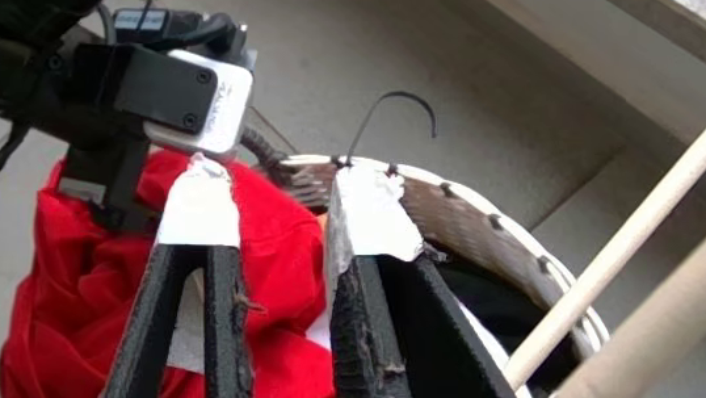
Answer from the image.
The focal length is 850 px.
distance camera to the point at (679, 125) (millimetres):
760
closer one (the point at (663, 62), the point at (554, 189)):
point at (663, 62)
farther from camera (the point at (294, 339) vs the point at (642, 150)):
point at (642, 150)
